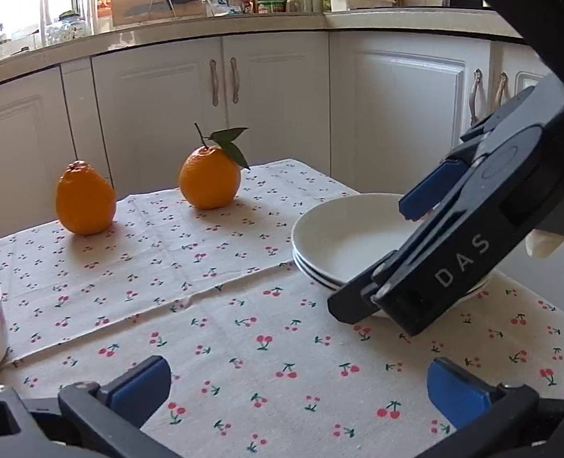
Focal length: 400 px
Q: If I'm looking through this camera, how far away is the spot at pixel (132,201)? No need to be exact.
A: In camera coordinates, the spot at pixel (132,201) has a depth of 55 cm.
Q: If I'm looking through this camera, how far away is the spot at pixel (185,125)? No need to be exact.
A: In camera coordinates, the spot at pixel (185,125) has a depth of 114 cm.
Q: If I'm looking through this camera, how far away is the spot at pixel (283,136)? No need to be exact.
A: In camera coordinates, the spot at pixel (283,136) has a depth of 131 cm.
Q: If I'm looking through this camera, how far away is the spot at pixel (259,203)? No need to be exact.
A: In camera coordinates, the spot at pixel (259,203) has a depth of 53 cm.
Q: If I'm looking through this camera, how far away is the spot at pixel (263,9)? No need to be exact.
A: In camera coordinates, the spot at pixel (263,9) has a depth of 141 cm.
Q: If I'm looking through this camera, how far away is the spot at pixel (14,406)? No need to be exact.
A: In camera coordinates, the spot at pixel (14,406) has a depth of 7 cm.
